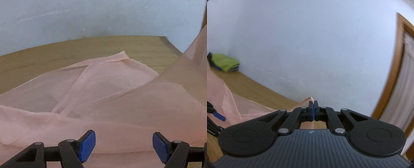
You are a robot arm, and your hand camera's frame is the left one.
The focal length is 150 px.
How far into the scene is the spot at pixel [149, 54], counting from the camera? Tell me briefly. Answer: That's 56.7 centimetres.
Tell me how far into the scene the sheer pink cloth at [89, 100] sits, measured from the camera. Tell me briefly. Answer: 35.6 centimetres.
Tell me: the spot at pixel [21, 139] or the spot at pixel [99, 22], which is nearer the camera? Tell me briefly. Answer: It's the spot at pixel [21, 139].
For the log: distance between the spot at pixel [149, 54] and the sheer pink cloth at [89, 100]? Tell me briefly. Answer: Approximately 33.6 centimetres.
